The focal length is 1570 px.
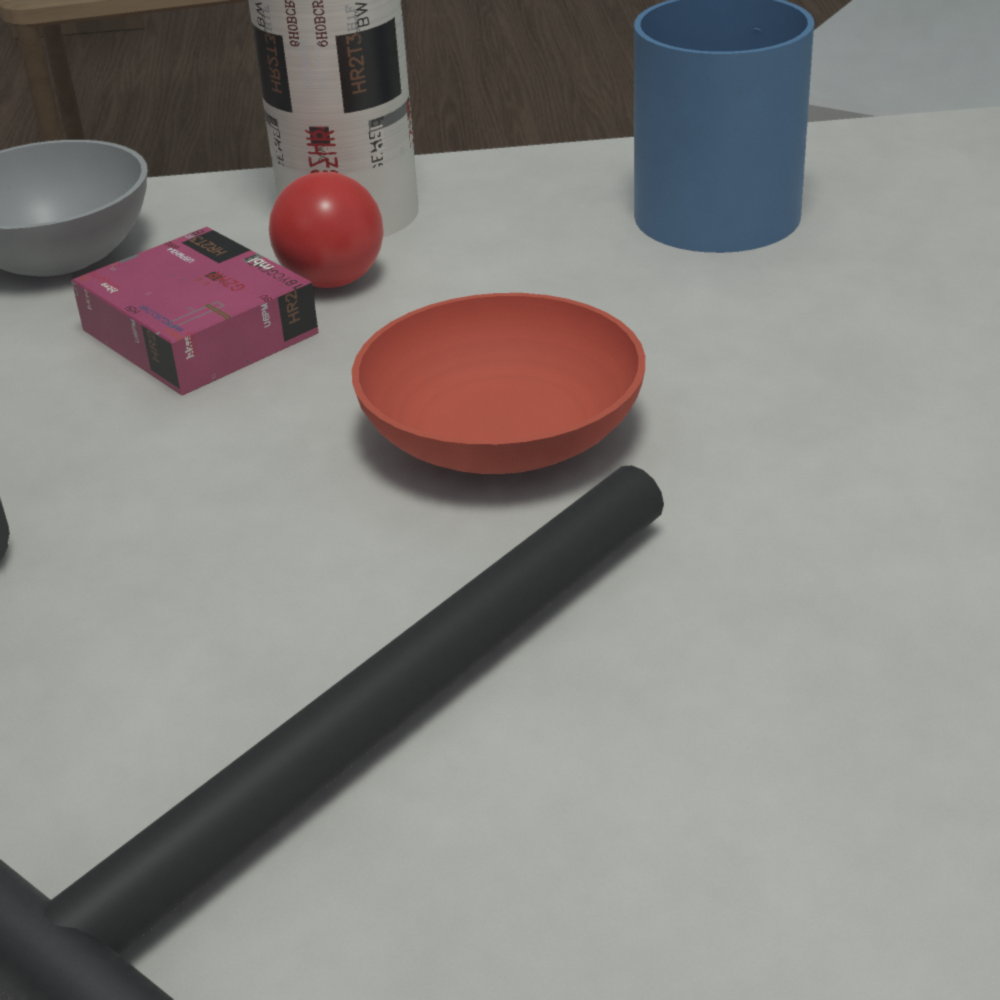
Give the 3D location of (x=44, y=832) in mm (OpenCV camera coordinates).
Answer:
(-145, 106, 497)

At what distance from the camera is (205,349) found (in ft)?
2.32

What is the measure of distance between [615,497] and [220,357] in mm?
223

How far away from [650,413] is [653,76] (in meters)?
0.19

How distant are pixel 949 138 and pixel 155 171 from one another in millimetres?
1952

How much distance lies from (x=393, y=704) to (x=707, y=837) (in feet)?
0.36

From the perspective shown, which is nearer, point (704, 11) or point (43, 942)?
point (43, 942)

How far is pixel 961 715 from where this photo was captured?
51.9 cm

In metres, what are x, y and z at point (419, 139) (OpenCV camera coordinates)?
(-0.138, -0.618, 2.683)

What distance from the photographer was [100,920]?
43.9 cm

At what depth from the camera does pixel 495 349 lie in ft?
2.31

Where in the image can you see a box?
(196, 308)

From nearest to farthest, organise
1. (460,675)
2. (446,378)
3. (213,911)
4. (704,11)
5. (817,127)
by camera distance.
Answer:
(213,911) < (460,675) < (446,378) < (704,11) < (817,127)

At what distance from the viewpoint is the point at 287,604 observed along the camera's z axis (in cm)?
58.4

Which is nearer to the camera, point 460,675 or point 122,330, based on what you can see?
point 460,675

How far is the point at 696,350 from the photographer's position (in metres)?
0.72

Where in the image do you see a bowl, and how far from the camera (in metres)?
(64,193), 0.858 metres

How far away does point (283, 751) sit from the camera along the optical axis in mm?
486

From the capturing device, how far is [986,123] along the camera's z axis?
2.999 feet
